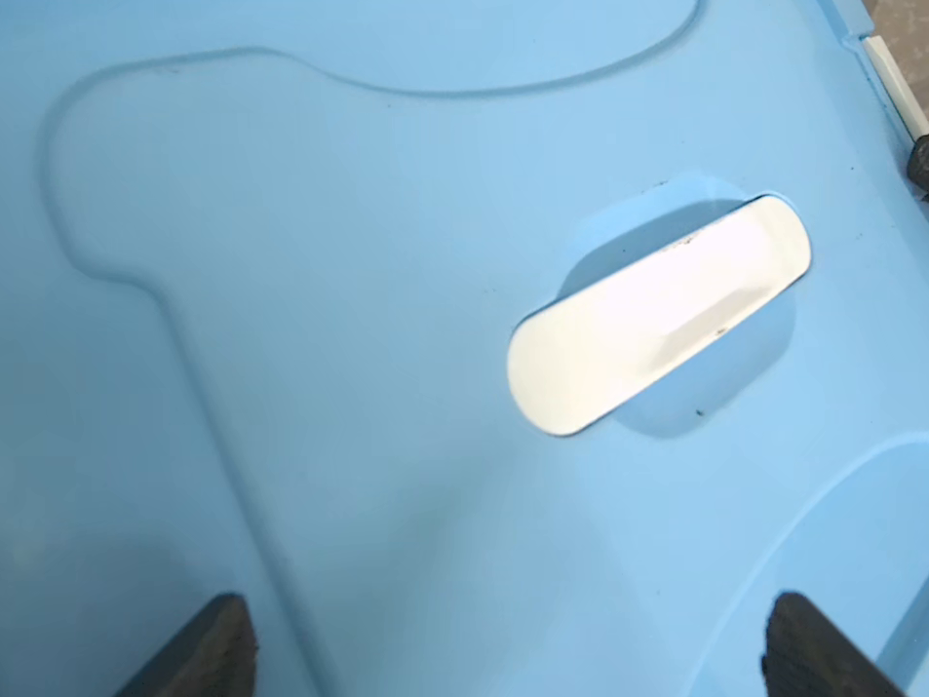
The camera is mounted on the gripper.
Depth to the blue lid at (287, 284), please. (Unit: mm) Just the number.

117

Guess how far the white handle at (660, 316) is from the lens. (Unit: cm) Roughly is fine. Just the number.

16

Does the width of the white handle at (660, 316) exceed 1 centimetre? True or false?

True

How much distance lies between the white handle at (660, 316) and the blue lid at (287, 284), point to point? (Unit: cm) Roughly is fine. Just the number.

9

